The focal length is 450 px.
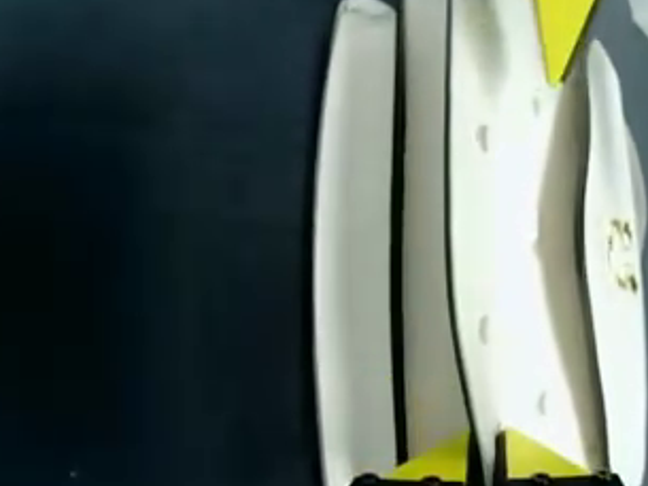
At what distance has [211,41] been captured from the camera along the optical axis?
134 mm

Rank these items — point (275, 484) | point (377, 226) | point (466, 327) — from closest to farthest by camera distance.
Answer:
point (466, 327), point (275, 484), point (377, 226)

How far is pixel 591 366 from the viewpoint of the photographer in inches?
4.87

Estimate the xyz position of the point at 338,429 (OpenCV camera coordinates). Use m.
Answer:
(0.002, 0.056, 0.130)

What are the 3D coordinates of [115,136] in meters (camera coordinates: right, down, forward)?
(-0.061, -0.029, 0.117)

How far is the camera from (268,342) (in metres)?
0.131

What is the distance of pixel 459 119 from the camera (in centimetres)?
11.3

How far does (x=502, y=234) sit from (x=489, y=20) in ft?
0.236

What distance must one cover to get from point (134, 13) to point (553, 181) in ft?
0.480

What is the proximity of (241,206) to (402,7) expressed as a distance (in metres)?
0.112

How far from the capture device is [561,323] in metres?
0.122

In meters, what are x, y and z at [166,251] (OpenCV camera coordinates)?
(-0.044, 0.002, 0.120)

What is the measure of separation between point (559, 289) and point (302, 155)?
0.303ft

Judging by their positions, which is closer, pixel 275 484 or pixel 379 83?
pixel 275 484

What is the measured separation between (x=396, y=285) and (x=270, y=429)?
60 mm

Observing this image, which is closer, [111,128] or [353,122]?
[111,128]

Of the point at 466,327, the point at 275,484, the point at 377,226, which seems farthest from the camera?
the point at 377,226

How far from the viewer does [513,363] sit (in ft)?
0.357

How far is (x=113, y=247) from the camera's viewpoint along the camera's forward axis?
0.113 metres

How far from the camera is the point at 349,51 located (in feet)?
0.510

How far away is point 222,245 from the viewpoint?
0.129m

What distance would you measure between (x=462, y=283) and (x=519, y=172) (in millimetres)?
43

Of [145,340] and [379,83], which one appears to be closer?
[145,340]
